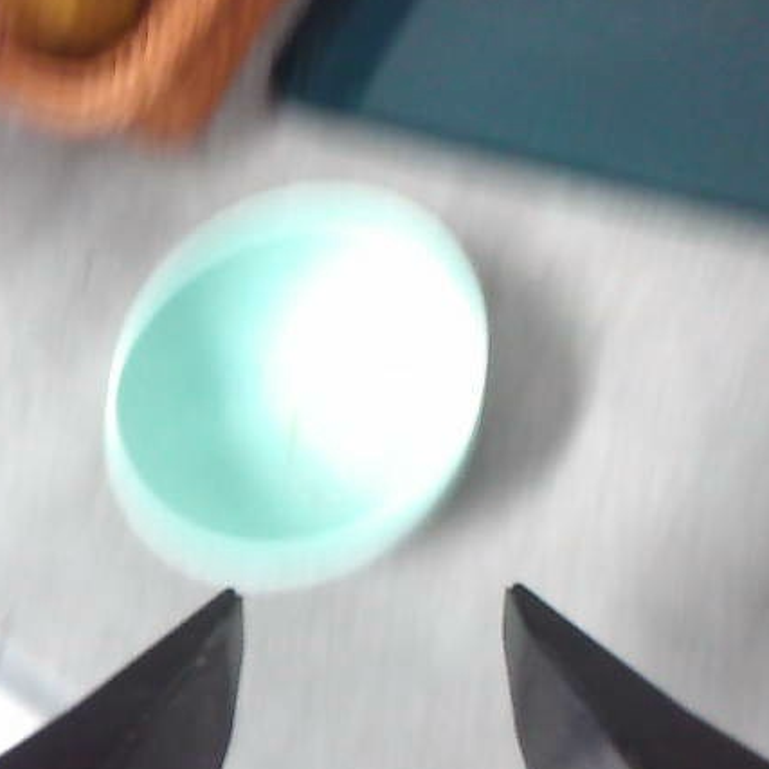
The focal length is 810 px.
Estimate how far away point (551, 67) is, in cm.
30.7
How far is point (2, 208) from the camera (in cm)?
37.8
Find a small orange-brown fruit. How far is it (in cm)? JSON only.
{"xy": [53, 20], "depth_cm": 35.1}
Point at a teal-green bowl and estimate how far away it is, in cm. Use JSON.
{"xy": [301, 368], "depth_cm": 30.2}
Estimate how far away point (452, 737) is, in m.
0.244
